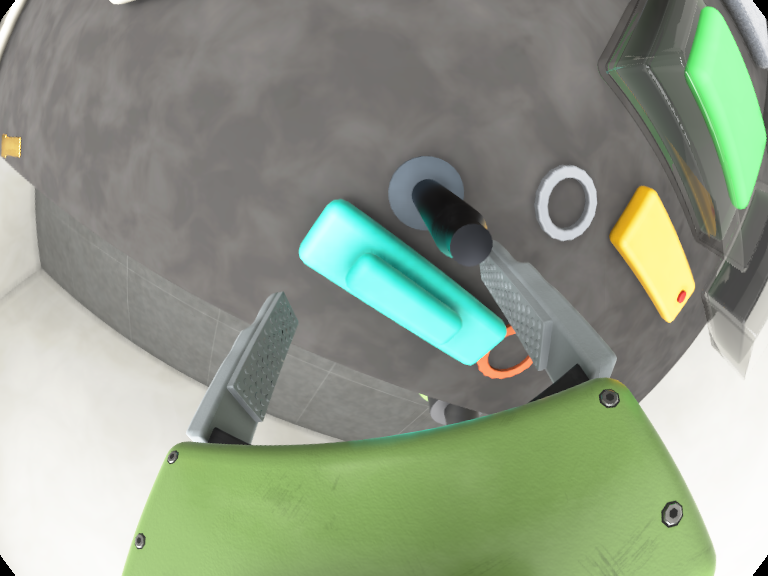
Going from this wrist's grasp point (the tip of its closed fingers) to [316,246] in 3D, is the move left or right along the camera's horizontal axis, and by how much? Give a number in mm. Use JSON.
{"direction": "left", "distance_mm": 43}

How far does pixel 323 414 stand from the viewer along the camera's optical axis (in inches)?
58.95

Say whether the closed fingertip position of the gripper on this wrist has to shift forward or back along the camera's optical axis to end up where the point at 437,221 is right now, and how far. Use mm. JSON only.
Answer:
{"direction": "back", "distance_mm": 41}

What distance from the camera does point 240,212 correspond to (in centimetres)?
18.9

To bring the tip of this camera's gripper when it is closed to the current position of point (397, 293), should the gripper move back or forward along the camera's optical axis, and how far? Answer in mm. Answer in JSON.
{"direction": "forward", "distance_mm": 29}

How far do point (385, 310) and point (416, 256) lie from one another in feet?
0.140

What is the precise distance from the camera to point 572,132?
6.26 inches

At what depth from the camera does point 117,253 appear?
0.968 meters

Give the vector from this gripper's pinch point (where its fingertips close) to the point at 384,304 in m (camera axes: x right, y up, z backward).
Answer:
(0.002, -0.012, -0.033)

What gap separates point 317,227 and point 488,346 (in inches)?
6.51

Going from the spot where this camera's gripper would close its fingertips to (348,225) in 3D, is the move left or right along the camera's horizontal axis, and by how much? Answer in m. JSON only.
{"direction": "left", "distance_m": 0.021}

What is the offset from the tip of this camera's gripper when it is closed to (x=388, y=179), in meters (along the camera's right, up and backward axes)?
(0.004, 0.072, -0.036)

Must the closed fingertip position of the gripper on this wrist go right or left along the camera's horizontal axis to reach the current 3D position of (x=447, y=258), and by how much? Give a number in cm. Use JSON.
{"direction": "right", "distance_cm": 5.0}

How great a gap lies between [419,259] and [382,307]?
0.042 metres

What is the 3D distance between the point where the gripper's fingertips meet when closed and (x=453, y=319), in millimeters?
70

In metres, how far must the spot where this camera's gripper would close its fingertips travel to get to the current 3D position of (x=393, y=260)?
0.042

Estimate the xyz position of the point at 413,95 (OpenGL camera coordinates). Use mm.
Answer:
(19, 125, -153)

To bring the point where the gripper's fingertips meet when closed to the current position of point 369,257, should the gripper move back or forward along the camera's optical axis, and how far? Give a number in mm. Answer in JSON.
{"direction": "forward", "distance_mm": 23}

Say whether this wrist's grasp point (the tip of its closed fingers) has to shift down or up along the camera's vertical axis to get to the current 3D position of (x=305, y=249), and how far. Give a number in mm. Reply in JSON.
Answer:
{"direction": "up", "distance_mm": 24}

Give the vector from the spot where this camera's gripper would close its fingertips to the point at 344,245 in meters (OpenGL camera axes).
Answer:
(-0.024, 0.026, -0.032)
